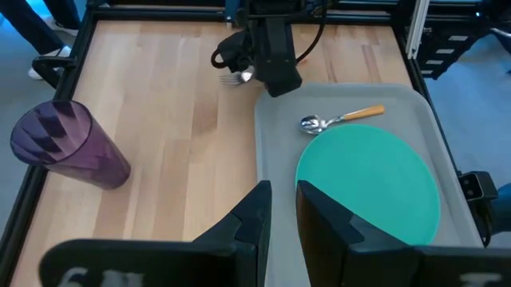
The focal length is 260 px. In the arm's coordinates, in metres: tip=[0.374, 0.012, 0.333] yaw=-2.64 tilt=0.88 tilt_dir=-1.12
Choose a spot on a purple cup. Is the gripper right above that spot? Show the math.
Purple cup: at (61, 140)
Going straight down, the gripper lands at: (251, 268)
Gap right in the image: about -0.278 m
Gap up in the image: about 0.150 m
Image right, in the arm's axes = (cos(yaw), sin(yaw)) = (cos(-2.64), sin(-2.64)) = (-0.877, -0.481)
Image up, in the arm's axes = (-sin(yaw), cos(yaw)) = (0.481, -0.877)
Move = gap right * image right + gap up * image up = -0.278 * (-0.877, -0.481) + 0.150 * (0.481, -0.877) = (0.316, 0.002) m
Target = tip + move = (0.374, 0.012) + (0.316, 0.002) = (0.690, 0.014) m
Distance to move = sqrt(0.316^2 + 0.002^2) = 0.316 m
Lined up (within 0.02 m)? 0.316 >= 0.02, so no
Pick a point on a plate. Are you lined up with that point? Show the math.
Plate: at (359, 163)
Going straight down, the gripper lands at: (251, 268)
Gap right in the image: about 0.199 m
Gap up in the image: about 0.177 m
Image right, in the arm's axes = (cos(yaw), sin(yaw)) = (cos(-2.64), sin(-2.64)) = (-0.877, -0.481)
Image up, in the arm's axes = (-sin(yaw), cos(yaw)) = (0.481, -0.877)
Move = gap right * image right + gap up * image up = 0.199 * (-0.877, -0.481) + 0.177 * (0.481, -0.877) = (-0.089, -0.251) m
Target = tip + move = (0.374, 0.012) + (-0.089, -0.251) = (0.285, -0.239) m
Distance to move = sqrt((-0.089)^2 + (-0.251)^2) = 0.266 m
Lined up (within 0.02 m)? 0.266 >= 0.02, so no
